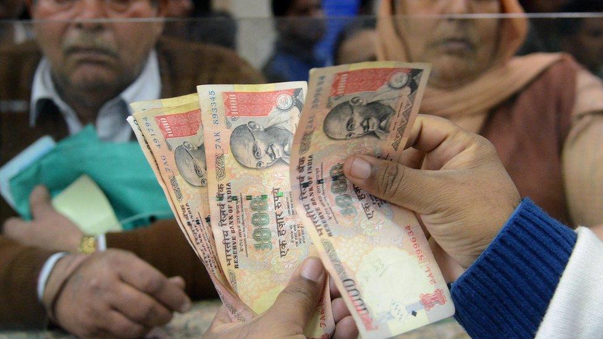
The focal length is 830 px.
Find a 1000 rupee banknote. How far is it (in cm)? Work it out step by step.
Position in the image: (256, 191)
Opposite edges: (240, 86), (306, 334)
Size in the image = sqrt((306 - 240)^2 + (334 - 86)^2) = 257 px
True size ≈ 16.3 cm
Distance = focal length * true size / size in the image = 830 * 16.3 / 257 = 52.6 cm
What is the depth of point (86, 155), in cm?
71.4
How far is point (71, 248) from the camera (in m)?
0.70
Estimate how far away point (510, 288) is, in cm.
50.3
